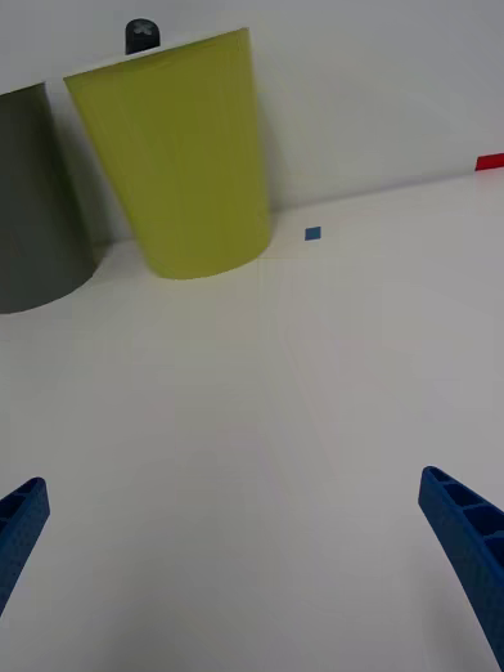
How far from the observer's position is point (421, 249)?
519mm

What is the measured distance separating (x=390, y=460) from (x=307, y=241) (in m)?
0.353

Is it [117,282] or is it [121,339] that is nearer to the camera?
[121,339]

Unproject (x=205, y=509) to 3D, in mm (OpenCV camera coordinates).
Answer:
(-28, 102, 295)

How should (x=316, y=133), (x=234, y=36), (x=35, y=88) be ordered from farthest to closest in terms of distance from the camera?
(x=316, y=133) > (x=35, y=88) > (x=234, y=36)

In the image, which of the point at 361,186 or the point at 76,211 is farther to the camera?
the point at 361,186

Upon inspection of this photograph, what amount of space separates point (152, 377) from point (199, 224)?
0.641 feet

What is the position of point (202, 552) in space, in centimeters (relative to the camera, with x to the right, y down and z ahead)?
(-2.7, 11.7, 27.0)

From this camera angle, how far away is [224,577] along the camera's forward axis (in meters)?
0.256

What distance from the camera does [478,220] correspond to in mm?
550

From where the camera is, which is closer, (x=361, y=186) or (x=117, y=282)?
(x=117, y=282)

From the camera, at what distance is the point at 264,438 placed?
33.4 centimetres

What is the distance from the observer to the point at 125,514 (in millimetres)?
303

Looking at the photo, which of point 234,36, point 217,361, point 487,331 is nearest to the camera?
point 487,331

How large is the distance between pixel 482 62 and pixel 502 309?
1.221ft

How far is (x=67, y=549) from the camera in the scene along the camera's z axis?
0.951 feet

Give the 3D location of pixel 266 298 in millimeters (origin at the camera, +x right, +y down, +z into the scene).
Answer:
(14, -37, 500)

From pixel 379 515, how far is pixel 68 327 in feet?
1.298

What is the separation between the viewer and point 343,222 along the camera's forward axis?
0.630 metres

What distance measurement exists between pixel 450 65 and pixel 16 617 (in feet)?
2.257

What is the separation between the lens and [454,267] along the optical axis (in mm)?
473

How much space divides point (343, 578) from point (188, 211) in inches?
15.60

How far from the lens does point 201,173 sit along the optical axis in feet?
1.675
